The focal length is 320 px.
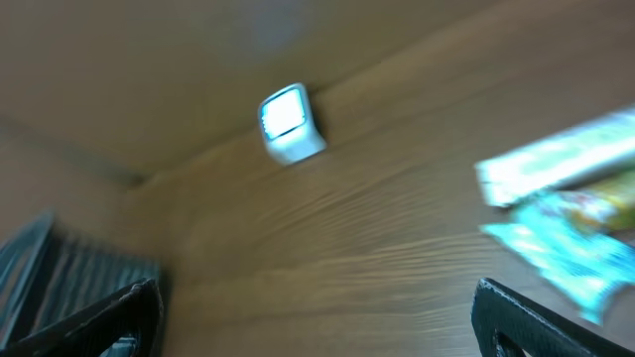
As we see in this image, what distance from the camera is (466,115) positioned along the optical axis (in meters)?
0.477

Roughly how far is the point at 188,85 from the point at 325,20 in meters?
0.328

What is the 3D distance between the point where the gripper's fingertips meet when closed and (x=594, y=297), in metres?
0.365

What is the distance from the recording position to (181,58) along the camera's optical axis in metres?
0.631

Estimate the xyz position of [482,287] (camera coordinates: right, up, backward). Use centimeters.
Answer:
(4.7, -3.1, -9.0)

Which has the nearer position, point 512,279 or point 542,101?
point 512,279

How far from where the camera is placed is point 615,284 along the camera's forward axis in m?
0.311

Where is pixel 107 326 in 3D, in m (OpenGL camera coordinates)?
(-0.047, -0.034, -0.072)

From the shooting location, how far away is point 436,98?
1.711 feet

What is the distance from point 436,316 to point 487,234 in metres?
0.120

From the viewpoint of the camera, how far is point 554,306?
331mm

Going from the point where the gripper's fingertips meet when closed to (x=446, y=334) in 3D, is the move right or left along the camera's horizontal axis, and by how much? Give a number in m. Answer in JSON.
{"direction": "right", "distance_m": 0.157}

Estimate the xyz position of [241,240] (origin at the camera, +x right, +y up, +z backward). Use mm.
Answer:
(-150, -131, -662)

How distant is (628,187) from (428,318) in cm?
24.9

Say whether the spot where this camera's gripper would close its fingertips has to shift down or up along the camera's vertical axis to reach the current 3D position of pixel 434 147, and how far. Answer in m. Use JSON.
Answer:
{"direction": "up", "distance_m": 0.080}

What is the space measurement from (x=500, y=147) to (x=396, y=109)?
0.186 meters

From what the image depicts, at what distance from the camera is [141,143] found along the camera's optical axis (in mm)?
862

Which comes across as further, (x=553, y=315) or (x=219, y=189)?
(x=219, y=189)

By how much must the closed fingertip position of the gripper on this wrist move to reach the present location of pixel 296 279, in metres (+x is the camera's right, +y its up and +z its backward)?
(-0.031, -0.138, -0.448)

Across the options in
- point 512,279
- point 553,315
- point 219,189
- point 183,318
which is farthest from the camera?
point 219,189

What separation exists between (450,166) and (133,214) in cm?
96.3

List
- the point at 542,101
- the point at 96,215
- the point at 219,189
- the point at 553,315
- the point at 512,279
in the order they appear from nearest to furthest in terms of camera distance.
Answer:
the point at 553,315 → the point at 512,279 → the point at 542,101 → the point at 219,189 → the point at 96,215

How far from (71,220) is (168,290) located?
1.682 ft

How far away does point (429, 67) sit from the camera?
0.555 metres

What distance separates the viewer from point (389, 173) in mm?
517

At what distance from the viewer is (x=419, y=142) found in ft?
1.666

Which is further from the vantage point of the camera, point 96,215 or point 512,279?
point 96,215
